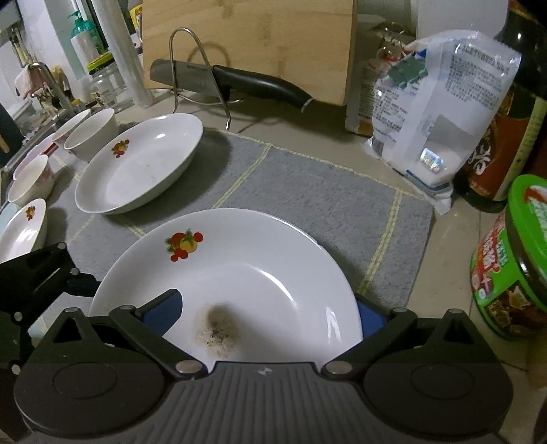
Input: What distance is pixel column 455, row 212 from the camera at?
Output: About 186 millimeters.
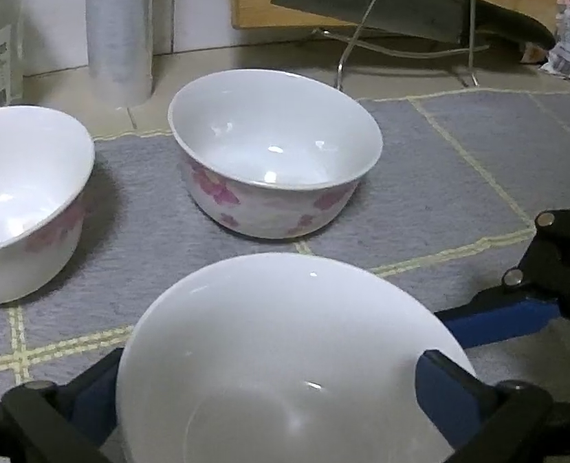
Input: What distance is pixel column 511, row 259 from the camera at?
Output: About 280 millimeters.
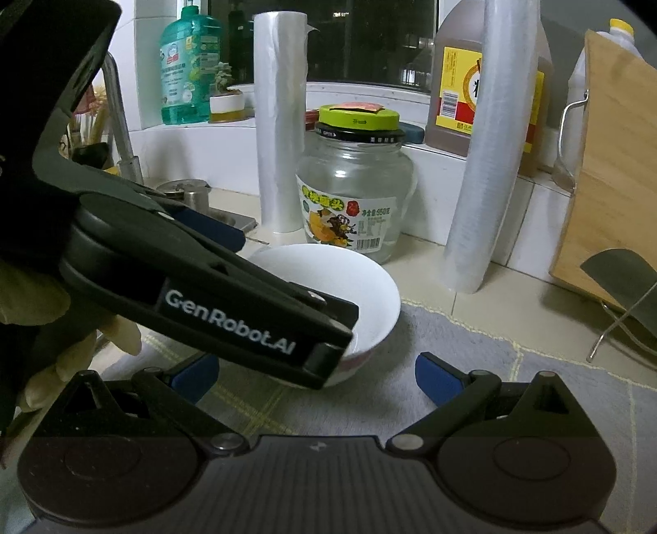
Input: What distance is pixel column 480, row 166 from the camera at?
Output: About 210 millimeters.
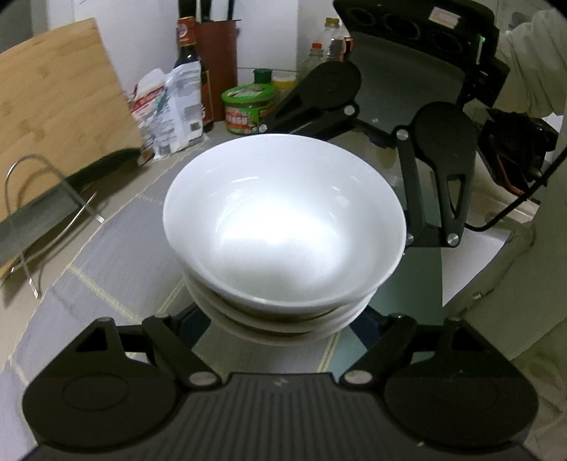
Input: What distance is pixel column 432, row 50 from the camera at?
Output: About 104 millimeters.
